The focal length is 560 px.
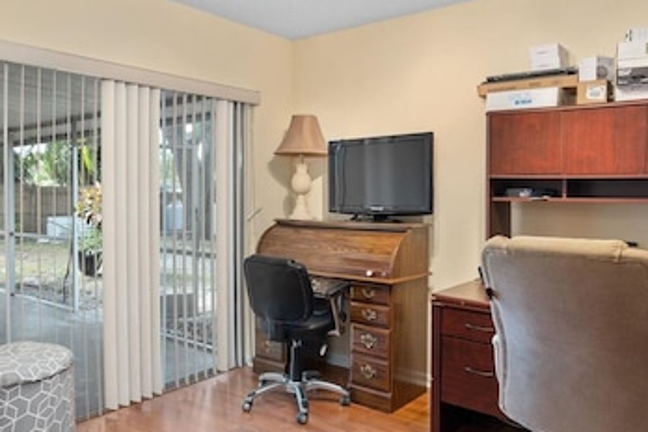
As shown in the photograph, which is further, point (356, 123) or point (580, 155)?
point (356, 123)

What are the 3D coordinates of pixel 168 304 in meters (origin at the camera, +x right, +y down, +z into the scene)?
(-1.01, 0.57, 3.56)

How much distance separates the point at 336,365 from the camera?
4.00 m

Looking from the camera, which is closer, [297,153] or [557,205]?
[557,205]

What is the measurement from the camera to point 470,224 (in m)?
3.50

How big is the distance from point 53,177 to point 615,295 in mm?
2623

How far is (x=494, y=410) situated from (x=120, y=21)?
9.46 feet

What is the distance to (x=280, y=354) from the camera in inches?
151

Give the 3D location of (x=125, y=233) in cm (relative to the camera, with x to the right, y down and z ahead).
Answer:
(-118, 10, 324)

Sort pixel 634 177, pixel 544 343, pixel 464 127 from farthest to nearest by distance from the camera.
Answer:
1. pixel 464 127
2. pixel 634 177
3. pixel 544 343

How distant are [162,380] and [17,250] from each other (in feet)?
4.13

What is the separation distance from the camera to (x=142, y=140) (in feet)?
10.9

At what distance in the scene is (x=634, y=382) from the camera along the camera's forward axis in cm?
179

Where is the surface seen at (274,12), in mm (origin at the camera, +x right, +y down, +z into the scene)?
(-333, -1353, 3685)

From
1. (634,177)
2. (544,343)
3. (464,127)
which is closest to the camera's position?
(544,343)

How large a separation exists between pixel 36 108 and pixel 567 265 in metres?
2.59

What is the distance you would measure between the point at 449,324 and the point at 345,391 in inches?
37.4

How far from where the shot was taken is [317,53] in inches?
167

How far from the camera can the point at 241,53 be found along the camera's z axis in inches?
155

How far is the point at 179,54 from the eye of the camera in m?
3.52

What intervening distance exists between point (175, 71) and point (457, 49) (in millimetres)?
1778

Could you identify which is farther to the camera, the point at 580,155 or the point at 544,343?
the point at 580,155

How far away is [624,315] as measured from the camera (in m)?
1.74
